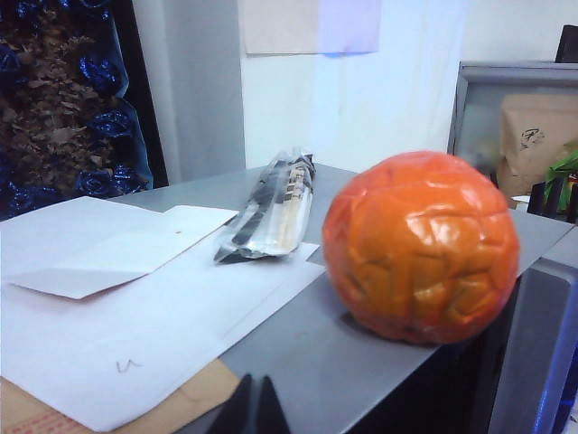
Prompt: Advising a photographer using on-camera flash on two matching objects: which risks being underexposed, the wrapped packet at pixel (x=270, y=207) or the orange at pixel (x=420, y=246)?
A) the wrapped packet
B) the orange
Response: A

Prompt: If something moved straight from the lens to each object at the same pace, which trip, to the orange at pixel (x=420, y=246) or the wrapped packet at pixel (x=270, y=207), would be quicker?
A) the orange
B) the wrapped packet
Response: A

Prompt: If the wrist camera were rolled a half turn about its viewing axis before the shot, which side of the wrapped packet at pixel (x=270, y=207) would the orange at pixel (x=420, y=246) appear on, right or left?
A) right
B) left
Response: B

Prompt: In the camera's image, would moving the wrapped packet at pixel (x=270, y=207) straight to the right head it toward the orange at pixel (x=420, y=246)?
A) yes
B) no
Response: A

